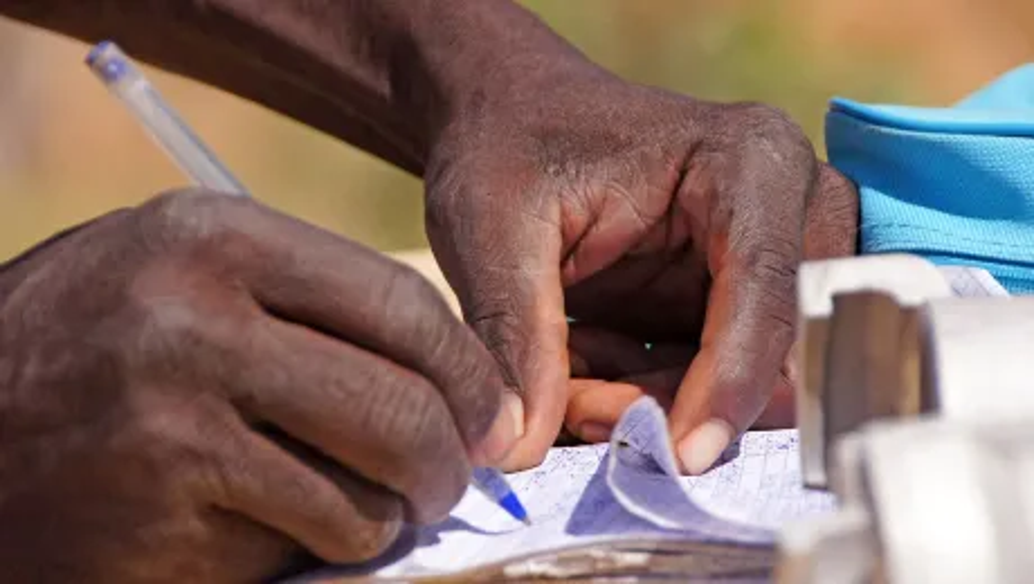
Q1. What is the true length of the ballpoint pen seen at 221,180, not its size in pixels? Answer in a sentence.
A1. I'd say 0.139 meters.

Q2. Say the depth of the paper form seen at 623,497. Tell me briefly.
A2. Estimated at 0.420 meters.

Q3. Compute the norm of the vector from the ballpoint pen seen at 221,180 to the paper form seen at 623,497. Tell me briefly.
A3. Roughly 0.123 meters in a straight line.

